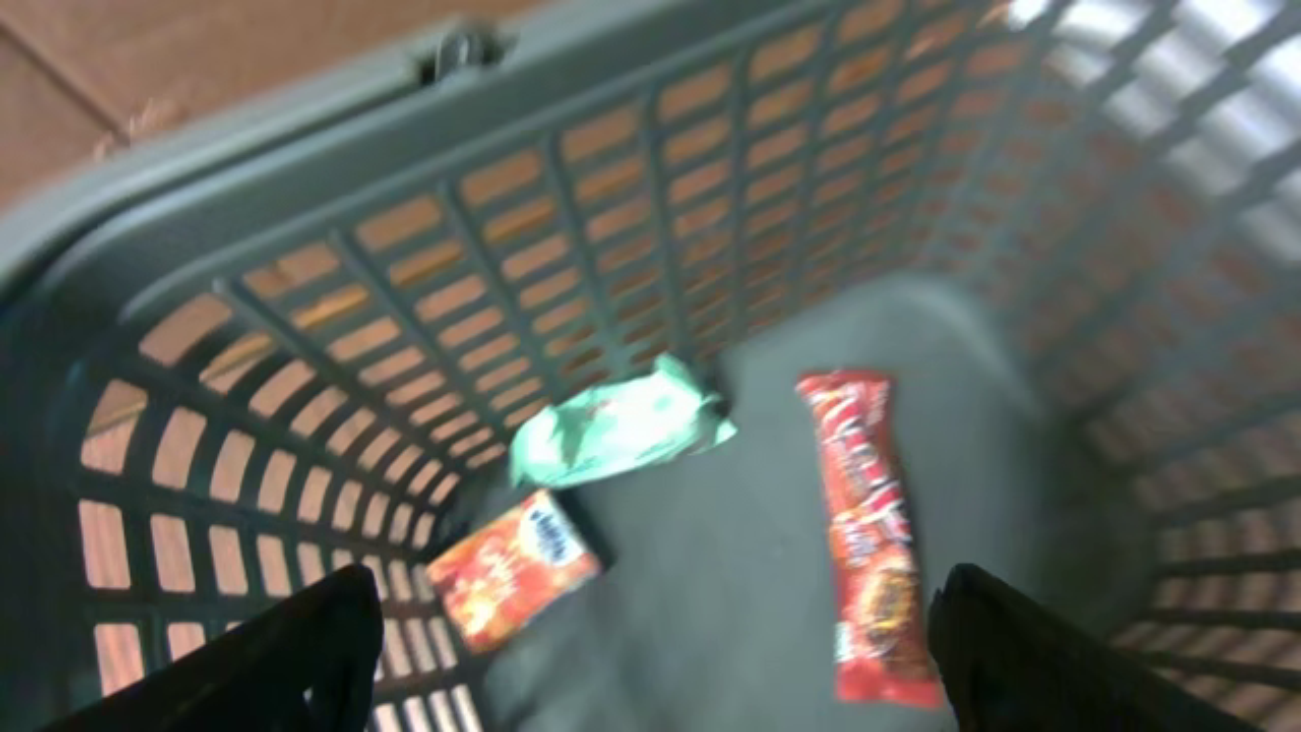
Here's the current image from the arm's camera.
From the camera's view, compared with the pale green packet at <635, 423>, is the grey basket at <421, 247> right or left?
left

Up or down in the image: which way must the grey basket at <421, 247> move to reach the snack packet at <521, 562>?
down

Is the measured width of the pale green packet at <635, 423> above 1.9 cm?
Yes.

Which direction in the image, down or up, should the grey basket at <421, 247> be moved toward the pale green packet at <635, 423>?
down

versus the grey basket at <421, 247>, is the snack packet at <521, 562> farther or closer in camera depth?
farther

